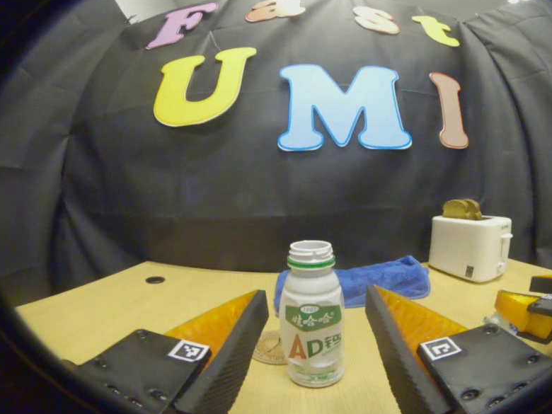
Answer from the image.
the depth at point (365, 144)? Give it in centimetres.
56.1
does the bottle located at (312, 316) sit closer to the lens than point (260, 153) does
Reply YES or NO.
YES
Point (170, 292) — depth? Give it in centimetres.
48.8
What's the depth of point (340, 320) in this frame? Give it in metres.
0.175
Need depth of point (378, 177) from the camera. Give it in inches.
22.5
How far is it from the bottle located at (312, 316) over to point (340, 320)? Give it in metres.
0.031
